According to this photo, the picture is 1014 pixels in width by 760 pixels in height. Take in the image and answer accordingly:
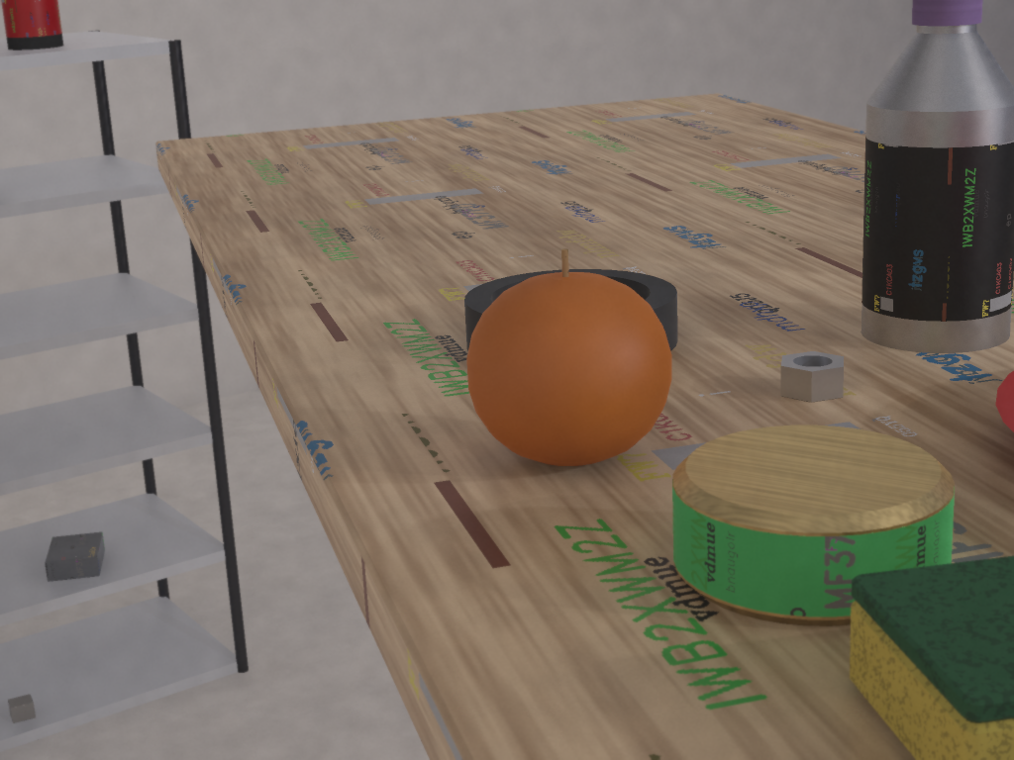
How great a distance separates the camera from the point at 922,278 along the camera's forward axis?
27.16 inches

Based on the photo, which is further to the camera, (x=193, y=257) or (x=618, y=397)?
(x=193, y=257)

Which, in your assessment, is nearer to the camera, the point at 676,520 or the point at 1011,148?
the point at 676,520

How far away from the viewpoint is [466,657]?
440mm

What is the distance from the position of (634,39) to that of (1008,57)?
1434mm

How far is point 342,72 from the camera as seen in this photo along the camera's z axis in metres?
3.33

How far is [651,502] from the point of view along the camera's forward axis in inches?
21.44

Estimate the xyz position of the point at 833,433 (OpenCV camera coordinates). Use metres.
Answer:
(0.106, 0.018, 0.501)

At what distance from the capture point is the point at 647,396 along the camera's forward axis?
0.56 meters

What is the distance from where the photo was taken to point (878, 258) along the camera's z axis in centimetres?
70.4

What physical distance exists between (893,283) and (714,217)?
317mm

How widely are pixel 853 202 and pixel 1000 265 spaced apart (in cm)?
34.7

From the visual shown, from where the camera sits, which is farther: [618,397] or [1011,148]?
[1011,148]

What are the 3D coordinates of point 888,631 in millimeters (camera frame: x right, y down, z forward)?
(94, 62, 381)

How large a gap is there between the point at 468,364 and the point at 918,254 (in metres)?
0.23

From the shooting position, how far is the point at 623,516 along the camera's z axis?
53.4 cm

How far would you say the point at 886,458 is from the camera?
477 millimetres

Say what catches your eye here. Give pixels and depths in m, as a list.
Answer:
- can (805,519): 0.437 m
